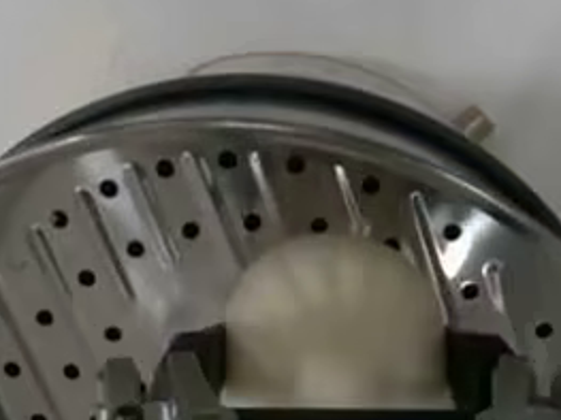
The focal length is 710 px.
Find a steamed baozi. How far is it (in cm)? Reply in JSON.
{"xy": [335, 316], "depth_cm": 23.2}
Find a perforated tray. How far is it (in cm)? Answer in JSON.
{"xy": [50, 297], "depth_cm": 27.3}
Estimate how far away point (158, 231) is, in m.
0.26
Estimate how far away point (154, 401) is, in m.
0.17
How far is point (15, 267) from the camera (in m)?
0.27
